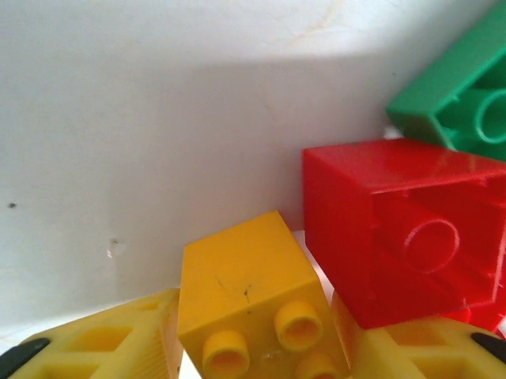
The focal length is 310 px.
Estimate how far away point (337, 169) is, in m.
0.069
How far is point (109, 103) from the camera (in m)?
0.081
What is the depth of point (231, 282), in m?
0.073
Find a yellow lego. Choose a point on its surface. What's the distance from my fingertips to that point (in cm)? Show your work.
Where the fingertips would meet: pixel (258, 304), depth ~ 9.4 cm
Yellow lego: pixel (255, 320), depth ~ 6.6 cm
Forward = object depth - fingertip depth = 6.6 - 9.4 = -2.8 cm
Right of the fingertips ~ -0.1 cm
Down from the fingertips ~ -0.7 cm
Distance = sqrt(forward**2 + right**2 + down**2) = sqrt((-2.8)**2 + (-0.1)**2 + (-0.7)**2) = 2.9 cm
